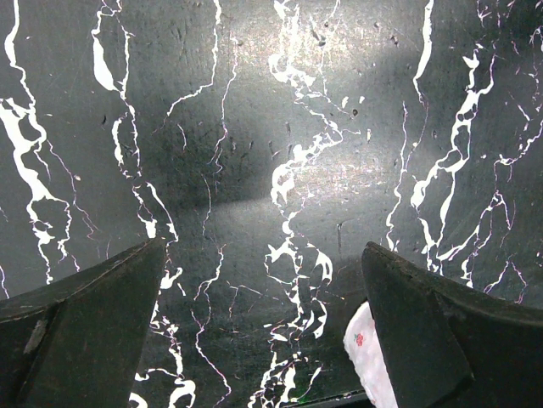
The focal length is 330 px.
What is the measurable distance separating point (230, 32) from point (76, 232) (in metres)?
0.154

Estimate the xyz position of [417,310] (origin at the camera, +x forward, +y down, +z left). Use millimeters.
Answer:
(93, 30, -43)

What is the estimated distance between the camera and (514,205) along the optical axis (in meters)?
0.270

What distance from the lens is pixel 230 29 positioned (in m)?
0.189

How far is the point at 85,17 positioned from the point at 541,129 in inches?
12.57

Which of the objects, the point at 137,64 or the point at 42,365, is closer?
the point at 42,365

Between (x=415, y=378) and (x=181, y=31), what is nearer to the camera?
(x=415, y=378)

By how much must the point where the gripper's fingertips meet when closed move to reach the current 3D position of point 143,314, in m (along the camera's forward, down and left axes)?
(-0.023, 0.023, 0.045)

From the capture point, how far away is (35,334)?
6.8cm

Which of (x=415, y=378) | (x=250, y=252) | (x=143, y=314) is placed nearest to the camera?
(x=415, y=378)

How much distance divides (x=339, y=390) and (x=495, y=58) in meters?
0.293

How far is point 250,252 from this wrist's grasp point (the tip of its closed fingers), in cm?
8.9

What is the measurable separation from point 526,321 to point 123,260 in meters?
0.111

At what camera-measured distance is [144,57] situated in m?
0.186

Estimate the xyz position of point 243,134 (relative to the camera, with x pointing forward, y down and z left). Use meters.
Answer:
(0.210, -0.045, 0.014)

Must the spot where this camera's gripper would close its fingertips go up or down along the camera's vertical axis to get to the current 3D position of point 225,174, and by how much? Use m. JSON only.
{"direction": "up", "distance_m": 0.039}

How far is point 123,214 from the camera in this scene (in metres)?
0.211

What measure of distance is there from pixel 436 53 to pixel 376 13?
0.051 m

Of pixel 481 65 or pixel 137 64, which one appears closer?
pixel 137 64

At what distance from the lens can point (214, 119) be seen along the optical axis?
20.3cm

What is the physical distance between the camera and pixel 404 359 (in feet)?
0.338

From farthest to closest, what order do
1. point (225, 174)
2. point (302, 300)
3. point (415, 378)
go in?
1. point (302, 300)
2. point (225, 174)
3. point (415, 378)

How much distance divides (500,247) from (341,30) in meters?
0.225

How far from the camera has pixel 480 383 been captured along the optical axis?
0.067 metres

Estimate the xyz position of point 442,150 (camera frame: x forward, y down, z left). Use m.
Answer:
(0.241, -0.040, -0.129)

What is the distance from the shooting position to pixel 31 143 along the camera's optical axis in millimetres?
188

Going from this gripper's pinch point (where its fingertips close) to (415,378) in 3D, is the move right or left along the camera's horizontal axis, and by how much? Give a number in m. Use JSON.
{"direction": "right", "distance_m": 0.045}
